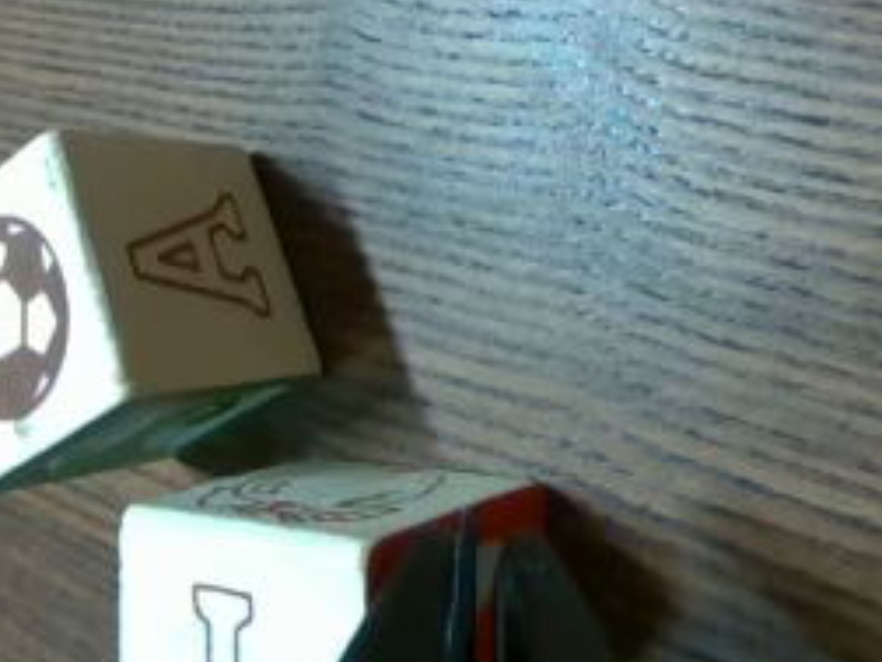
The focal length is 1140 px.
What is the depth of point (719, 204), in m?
0.110
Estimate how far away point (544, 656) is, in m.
0.069
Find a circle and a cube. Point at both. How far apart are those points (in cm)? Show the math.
Circle: pixel (8, 313), depth: about 12.0 cm
Cube: pixel (117, 323), depth: about 11.3 cm
Offset across the image: about 1.4 cm
Depth offset = 12.0 - 11.3 = 0.7 cm
Straight-line distance = sqrt(offset across the image^2 + depth offset^2) = sqrt(1.4^2 + 0.7^2) = 1.6 cm
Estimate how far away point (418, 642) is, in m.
0.071
